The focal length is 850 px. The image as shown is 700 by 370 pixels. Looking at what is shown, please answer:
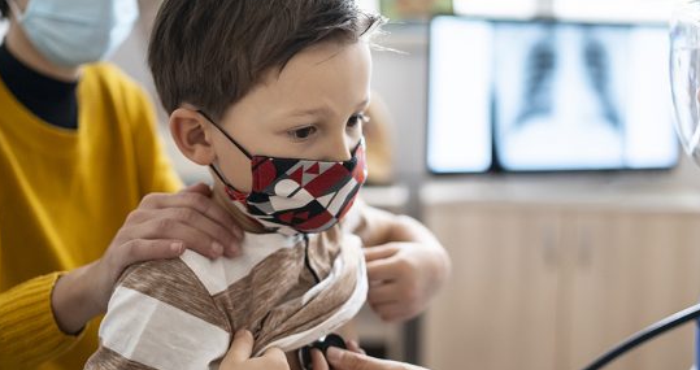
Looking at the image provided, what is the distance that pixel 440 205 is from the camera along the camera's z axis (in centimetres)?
263

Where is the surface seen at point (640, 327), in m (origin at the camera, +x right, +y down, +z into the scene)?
(0.90, 0.44, 2.61)

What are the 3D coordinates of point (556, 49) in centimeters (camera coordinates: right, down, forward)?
(68, -44, 279)

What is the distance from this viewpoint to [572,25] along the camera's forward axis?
9.14ft

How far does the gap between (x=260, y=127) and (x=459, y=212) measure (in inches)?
69.6

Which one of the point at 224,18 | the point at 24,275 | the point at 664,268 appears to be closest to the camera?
the point at 224,18

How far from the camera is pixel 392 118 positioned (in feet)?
10.5

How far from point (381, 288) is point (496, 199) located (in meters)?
1.54

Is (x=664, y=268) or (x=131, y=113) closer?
(x=131, y=113)

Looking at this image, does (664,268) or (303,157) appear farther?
(664,268)

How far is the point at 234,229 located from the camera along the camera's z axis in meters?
0.99

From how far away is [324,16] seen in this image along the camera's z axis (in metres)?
0.93

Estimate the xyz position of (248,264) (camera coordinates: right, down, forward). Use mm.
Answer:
(-117, 91, 985)

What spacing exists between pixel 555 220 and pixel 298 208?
184cm

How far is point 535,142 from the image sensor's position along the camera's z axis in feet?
9.28

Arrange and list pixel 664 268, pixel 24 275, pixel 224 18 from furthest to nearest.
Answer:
pixel 664 268 > pixel 24 275 > pixel 224 18

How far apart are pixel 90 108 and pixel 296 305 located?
555mm

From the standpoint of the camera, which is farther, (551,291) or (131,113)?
(551,291)

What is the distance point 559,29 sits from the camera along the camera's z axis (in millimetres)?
2784

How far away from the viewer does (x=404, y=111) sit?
10.5 feet

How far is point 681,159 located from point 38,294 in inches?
101

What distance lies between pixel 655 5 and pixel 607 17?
233mm

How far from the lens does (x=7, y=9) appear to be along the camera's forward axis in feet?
4.12
